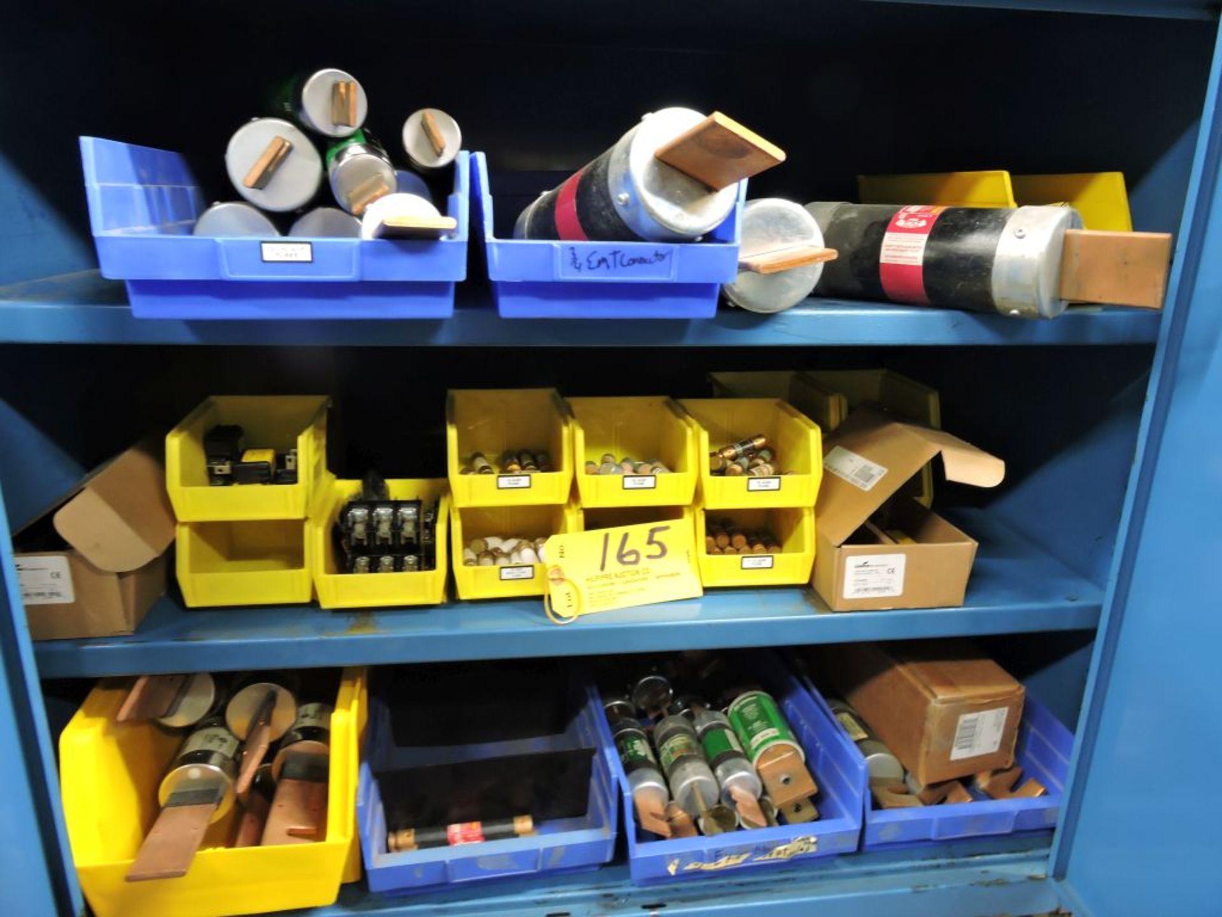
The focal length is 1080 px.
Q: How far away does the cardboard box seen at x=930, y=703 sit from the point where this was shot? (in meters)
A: 0.940
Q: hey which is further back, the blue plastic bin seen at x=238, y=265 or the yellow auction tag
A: yellow auction tag
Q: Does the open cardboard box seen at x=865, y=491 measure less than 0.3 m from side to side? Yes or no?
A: Yes
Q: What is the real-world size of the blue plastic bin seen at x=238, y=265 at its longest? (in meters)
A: 0.250
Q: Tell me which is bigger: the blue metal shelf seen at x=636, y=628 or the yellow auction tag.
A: blue metal shelf
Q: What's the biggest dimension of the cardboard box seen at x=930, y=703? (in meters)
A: 0.199
